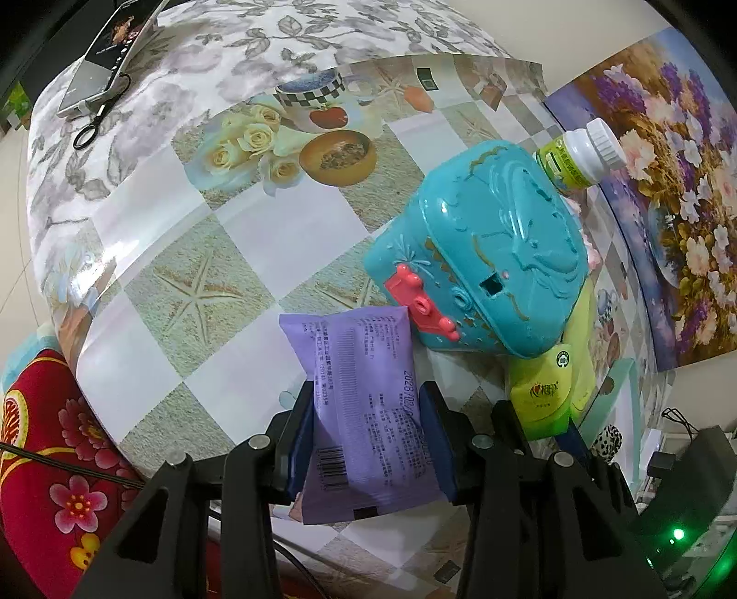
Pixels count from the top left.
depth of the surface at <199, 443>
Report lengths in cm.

Roughly 12 cm

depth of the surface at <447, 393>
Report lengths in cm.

Roughly 17 cm

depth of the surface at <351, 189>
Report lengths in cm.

Roughly 16 cm

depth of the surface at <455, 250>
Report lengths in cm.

Roughly 8 cm

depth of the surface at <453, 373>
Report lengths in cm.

Roughly 17 cm

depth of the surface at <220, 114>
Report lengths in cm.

Roughly 12 cm

